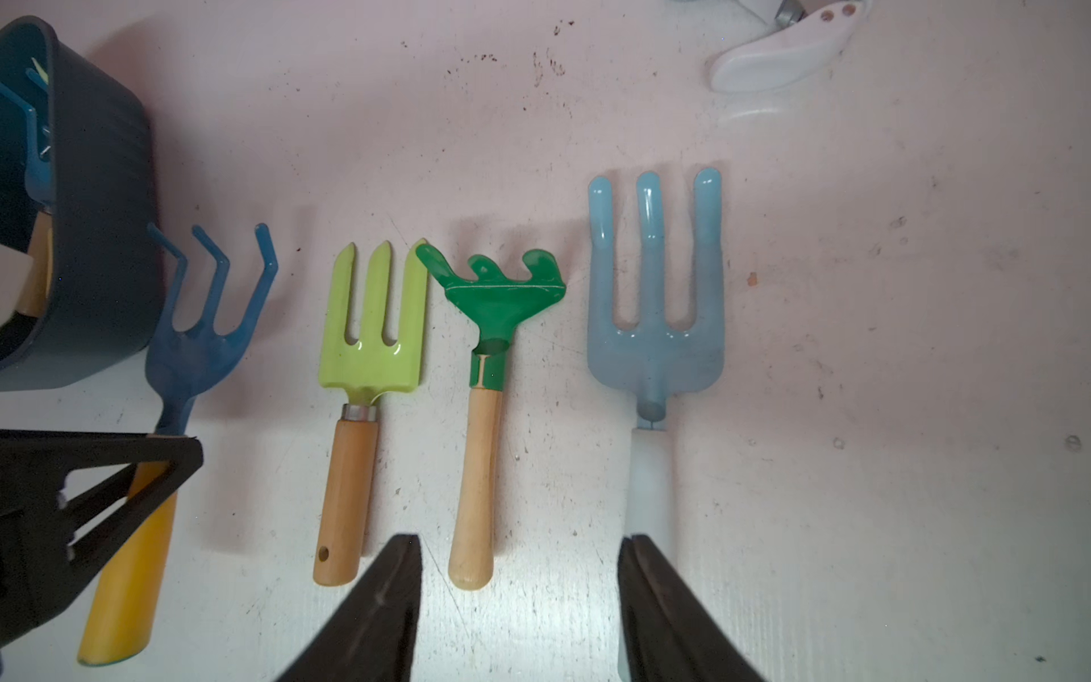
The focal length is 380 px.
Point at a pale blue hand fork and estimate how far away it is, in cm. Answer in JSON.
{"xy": [657, 361], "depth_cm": 18.7}
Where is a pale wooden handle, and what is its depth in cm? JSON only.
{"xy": [342, 524], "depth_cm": 20.4}
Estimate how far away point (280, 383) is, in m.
0.25
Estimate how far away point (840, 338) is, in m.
0.18
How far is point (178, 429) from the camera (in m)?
0.22
